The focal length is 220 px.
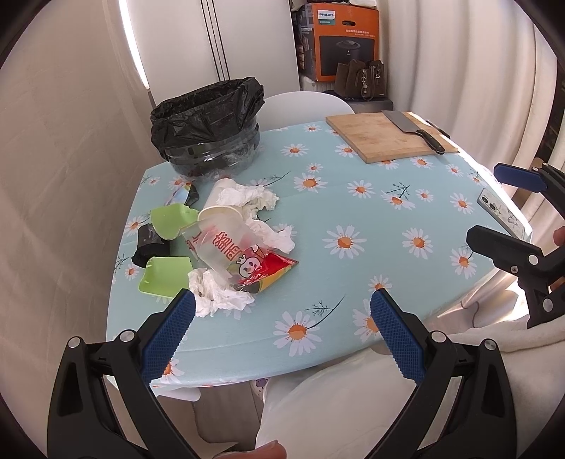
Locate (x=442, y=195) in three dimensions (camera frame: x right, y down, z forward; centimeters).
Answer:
(34.7, -7.4, 37.5)

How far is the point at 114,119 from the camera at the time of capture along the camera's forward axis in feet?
2.141

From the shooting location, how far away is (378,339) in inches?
9.36

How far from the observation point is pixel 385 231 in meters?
0.339

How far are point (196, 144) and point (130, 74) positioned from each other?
1.072 metres

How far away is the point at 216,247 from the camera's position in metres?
0.244

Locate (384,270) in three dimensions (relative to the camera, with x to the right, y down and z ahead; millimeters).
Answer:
(152, 62, 296)

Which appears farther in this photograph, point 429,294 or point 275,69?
point 275,69

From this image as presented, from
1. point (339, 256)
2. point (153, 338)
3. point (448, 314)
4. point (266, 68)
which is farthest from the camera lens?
point (266, 68)

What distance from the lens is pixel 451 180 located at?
1.312ft

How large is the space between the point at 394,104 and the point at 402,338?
139.5 centimetres

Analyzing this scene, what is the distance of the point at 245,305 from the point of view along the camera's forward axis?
264 mm

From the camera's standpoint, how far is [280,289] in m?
0.300

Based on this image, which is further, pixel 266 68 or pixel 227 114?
pixel 266 68

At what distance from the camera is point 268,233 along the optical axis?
1.138ft

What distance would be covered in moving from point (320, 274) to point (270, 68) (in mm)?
1420

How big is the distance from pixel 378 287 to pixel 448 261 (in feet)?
0.478

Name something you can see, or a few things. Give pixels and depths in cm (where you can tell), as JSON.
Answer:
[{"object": "wooden cutting board", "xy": [385, 138], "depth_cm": 49.7}, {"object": "black bag", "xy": [208, 124], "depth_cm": 34.7}, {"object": "clear printed plastic cup", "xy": [226, 247]}, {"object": "red snack wrapper", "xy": [272, 270], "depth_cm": 29.4}, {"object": "phone", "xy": [501, 212]}, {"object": "daisy tablecloth", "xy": [353, 212], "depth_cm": 37.3}]
